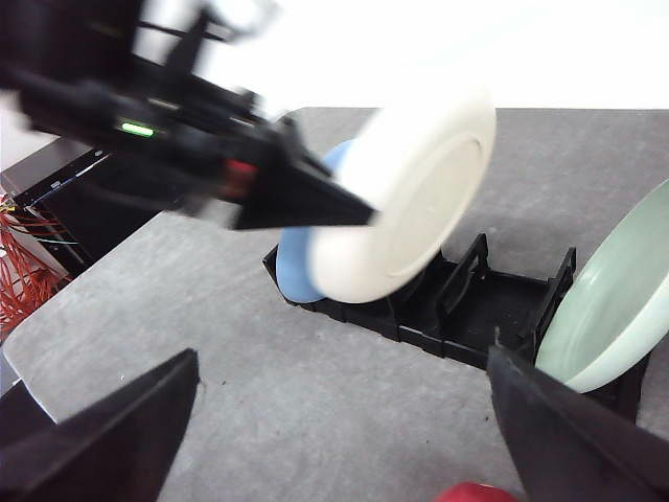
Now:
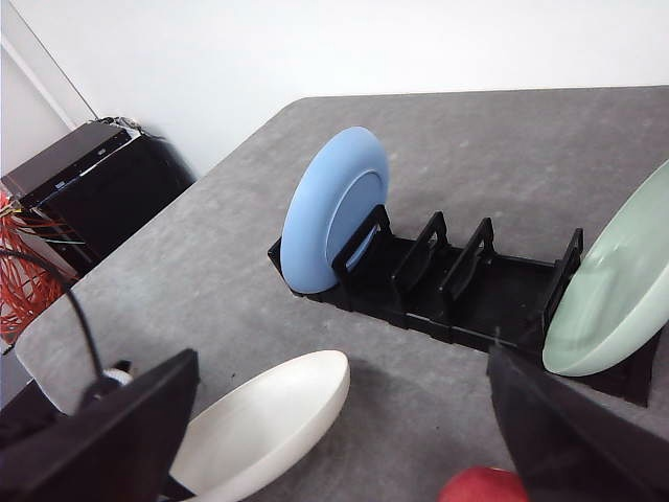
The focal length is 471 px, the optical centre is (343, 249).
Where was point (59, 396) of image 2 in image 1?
[47, 398]
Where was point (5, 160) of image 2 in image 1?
[1, 158]
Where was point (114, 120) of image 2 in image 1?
hidden
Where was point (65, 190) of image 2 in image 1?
[60, 190]
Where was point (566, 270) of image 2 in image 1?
[558, 288]
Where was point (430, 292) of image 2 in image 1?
[423, 305]
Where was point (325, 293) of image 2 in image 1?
[319, 302]
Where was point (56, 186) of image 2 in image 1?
[52, 186]
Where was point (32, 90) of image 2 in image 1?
hidden
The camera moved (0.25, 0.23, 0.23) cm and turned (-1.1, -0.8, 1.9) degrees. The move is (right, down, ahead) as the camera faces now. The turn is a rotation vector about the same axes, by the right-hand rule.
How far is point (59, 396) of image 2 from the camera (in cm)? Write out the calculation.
In image 1: (47, 398)
Lens distortion: small
Without the rotation = (47, 398) rotated by (1.1, 0.8, -1.9) degrees = (63, 396)
Shift in x = 63 − 59 = 4 px, too small to triangulate
Estimated depth ≈ 64.6 cm
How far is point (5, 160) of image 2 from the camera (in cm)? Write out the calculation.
In image 1: (1, 158)
Lens distortion: small
Without the rotation = (1, 158) rotated by (1.1, 0.8, -1.9) degrees = (7, 161)
Shift in x = 7 − 5 = 2 px, too small to triangulate
Estimated depth ≈ 201.0 cm
